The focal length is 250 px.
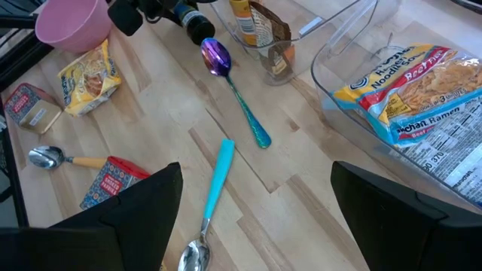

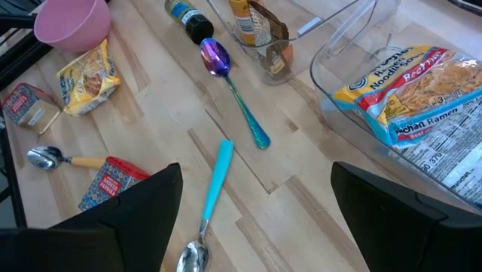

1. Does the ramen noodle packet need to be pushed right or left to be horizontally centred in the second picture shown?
Left
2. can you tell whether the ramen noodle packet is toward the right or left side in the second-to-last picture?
Right
